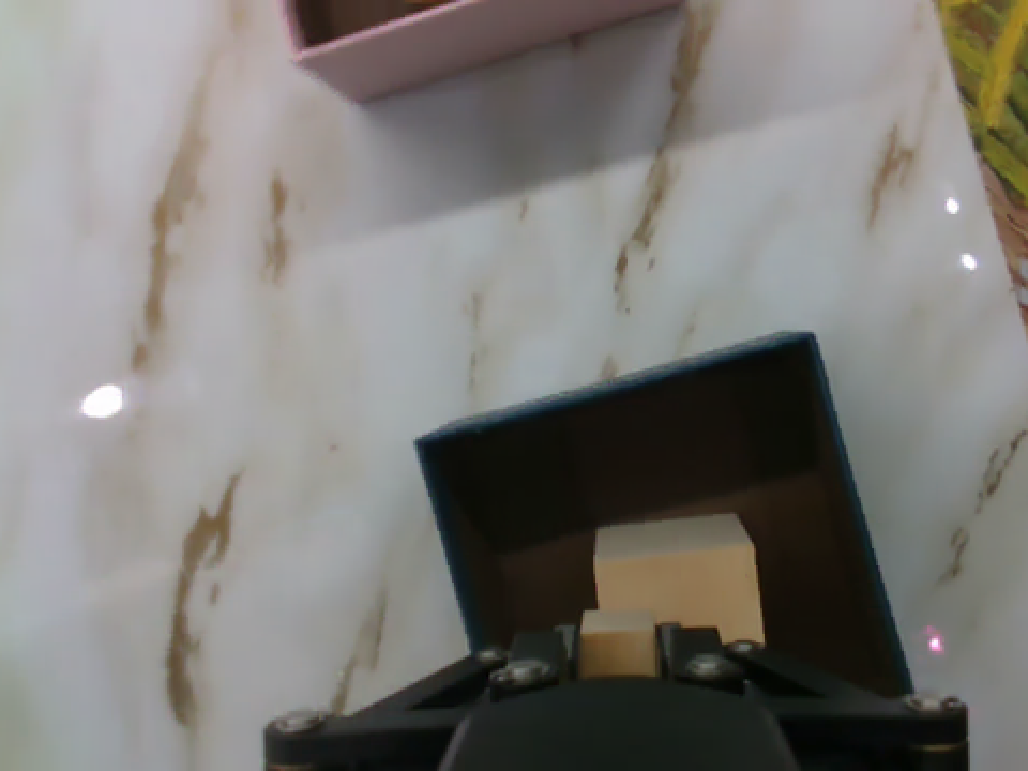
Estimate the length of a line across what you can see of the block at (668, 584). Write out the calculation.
Real span: about 5.7 cm
Opposite edges: (598, 592), (756, 576)
Apparent span = sqrt((756 - 598)^2 + (592 - 576)^2) = 159 px
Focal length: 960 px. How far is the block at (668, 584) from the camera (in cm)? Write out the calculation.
Distance from the camera = focal length * real span / apparent span = 960 * 5.7 / 159 = 34.4 cm
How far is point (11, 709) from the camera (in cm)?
41.6
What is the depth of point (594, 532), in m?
0.407
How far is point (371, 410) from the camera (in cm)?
40.7
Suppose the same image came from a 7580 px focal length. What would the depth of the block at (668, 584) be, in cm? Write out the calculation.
Distance from the camera = focal length * real span / apparent span = 7580 * 5.7 / 159 = 271.7 cm
